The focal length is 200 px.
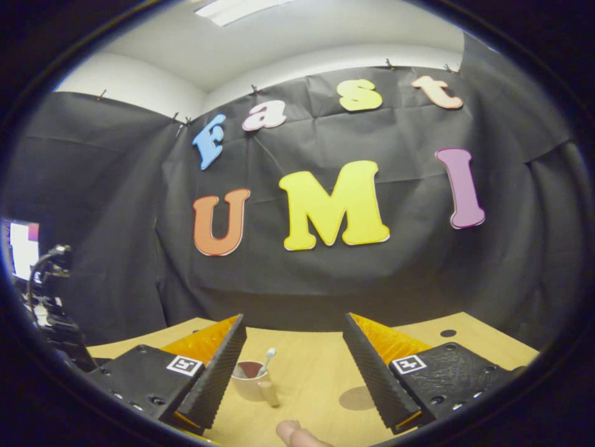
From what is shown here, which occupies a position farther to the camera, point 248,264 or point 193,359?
point 248,264

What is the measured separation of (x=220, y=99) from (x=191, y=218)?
6.420 ft

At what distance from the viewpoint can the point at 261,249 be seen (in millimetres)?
701

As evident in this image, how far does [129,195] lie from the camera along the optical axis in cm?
78.4

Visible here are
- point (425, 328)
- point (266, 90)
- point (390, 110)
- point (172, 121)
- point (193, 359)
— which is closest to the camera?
point (193, 359)

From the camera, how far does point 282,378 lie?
33.5 cm

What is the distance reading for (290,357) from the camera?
1.433ft

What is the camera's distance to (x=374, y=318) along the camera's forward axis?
0.539 m

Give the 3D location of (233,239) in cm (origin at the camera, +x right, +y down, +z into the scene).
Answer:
(-25.1, 7.2, 74.8)

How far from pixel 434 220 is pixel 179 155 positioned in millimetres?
1349

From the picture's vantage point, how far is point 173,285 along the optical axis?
2.642ft

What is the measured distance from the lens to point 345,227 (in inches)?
24.29

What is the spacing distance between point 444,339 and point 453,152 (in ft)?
2.235

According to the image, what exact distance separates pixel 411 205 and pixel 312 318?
523mm

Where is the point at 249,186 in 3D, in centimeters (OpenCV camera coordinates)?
(-19.9, -17.4, 79.9)

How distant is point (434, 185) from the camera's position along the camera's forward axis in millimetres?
519

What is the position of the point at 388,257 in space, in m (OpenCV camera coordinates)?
(0.271, 0.115, 0.543)

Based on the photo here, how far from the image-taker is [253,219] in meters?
0.746

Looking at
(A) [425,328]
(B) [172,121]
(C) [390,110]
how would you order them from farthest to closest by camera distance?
(B) [172,121] > (C) [390,110] > (A) [425,328]

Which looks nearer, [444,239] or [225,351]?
[225,351]

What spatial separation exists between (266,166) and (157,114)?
112.3 centimetres

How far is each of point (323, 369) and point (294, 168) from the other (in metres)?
0.753
